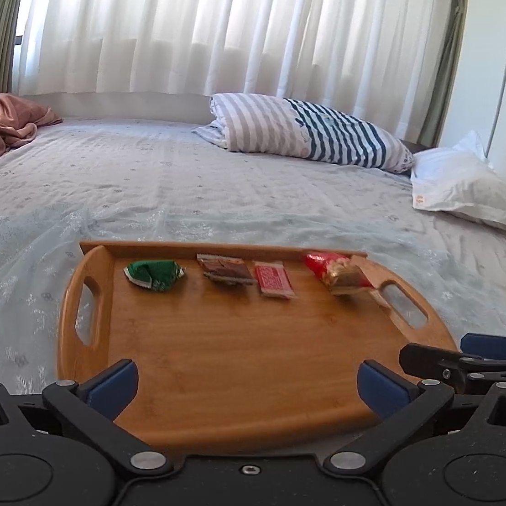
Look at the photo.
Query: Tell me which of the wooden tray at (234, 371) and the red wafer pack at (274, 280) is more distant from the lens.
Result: the red wafer pack
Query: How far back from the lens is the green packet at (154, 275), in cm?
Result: 31.9cm
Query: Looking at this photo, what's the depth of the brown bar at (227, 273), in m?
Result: 0.345m
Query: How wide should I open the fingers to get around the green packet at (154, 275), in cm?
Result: 3.0cm
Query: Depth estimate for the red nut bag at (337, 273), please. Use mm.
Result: 363mm
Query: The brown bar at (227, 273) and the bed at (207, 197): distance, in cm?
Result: 30.0cm
